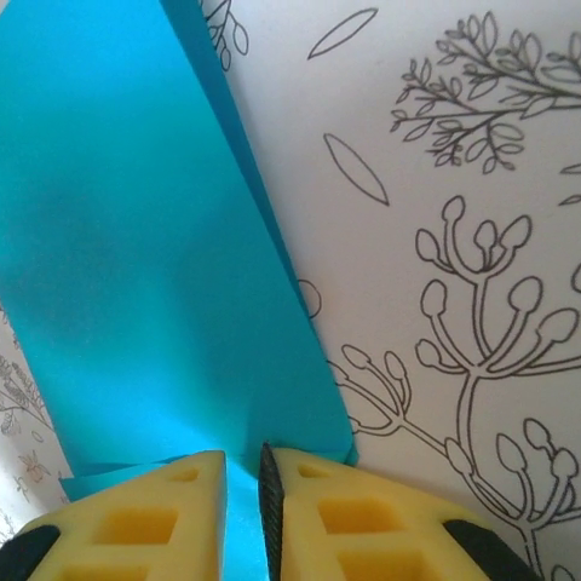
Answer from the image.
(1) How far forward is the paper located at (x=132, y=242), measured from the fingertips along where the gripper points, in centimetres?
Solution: 2.5
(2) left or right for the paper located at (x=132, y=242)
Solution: left
